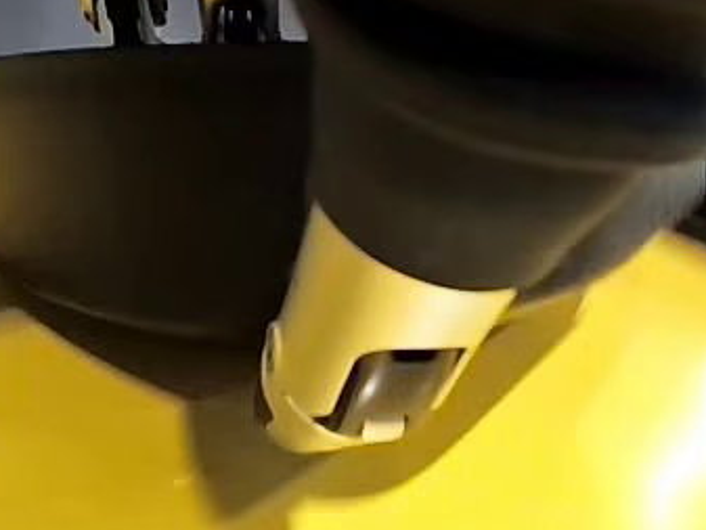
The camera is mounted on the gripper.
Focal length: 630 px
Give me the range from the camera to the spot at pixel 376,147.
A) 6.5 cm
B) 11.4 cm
A
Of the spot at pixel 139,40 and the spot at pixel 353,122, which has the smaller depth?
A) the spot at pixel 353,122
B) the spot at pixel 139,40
A
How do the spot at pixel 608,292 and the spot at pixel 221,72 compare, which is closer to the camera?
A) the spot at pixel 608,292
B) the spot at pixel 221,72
B
